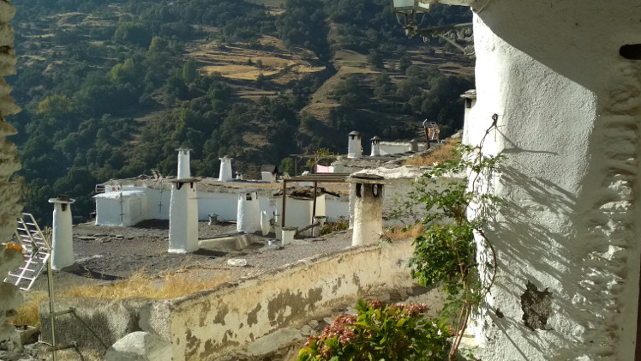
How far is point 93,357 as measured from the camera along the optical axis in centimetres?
670

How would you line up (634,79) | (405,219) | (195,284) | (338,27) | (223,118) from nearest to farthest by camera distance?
1. (634,79)
2. (195,284)
3. (405,219)
4. (223,118)
5. (338,27)

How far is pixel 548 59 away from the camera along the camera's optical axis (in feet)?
13.0

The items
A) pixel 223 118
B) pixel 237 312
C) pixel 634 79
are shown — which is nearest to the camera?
pixel 634 79

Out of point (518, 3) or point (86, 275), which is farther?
point (86, 275)

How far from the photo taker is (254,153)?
58.5 m

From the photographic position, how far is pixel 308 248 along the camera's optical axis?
13.2 metres

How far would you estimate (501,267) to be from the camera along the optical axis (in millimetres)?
4206

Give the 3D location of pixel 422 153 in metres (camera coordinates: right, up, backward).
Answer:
(2.94, 0.79, -20.35)

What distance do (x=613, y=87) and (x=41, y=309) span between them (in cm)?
554

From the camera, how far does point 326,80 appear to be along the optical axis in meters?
69.2

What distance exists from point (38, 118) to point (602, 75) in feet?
224

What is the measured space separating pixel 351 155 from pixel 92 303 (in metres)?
21.0

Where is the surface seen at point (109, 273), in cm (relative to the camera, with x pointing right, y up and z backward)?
(-489, -216, -1623)

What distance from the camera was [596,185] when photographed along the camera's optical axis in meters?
3.88

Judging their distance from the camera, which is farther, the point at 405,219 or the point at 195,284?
the point at 405,219

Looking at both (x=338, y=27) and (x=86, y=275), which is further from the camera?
(x=338, y=27)

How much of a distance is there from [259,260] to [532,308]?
8.48 m

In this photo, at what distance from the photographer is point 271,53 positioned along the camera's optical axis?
250ft

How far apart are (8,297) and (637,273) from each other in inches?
124

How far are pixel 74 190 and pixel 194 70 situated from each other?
21398 mm

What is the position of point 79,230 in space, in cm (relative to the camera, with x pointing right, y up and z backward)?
(-878, -181, -2553)

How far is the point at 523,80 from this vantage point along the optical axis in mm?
4085
